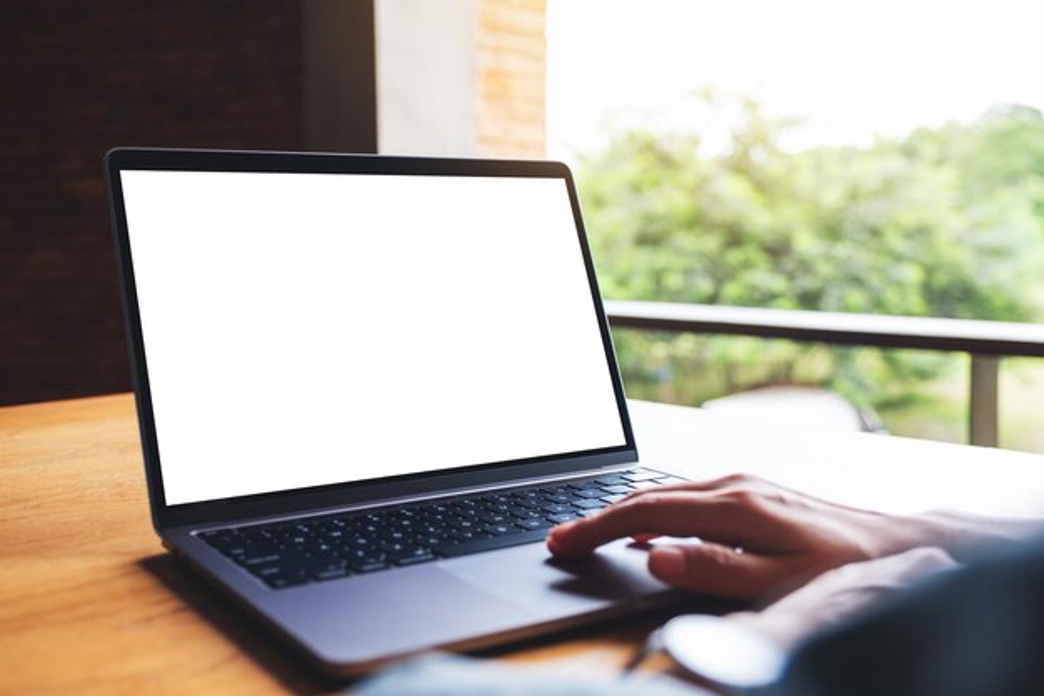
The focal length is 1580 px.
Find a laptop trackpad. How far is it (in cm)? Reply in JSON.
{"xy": [561, 578], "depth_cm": 77.1}
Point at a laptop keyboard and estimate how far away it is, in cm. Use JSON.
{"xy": [417, 529], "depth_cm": 83.5}
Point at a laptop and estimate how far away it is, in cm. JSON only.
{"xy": [377, 394], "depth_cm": 94.3}
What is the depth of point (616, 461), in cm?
101.4
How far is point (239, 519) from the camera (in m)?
0.857
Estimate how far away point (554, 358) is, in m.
1.025
